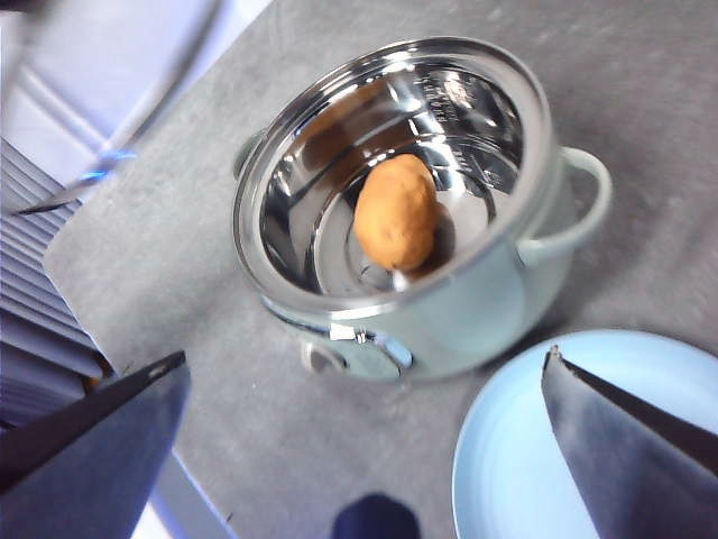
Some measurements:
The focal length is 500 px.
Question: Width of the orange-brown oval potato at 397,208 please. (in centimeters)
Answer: 6.1 cm, roughly.

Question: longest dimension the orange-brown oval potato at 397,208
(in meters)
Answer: 0.091 m or so.

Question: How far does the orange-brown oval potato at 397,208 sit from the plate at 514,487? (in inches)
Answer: My estimate is 8.1 in.

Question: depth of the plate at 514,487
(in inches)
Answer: Around 13.2 in.

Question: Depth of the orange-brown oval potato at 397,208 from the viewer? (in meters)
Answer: Approximately 0.366 m.

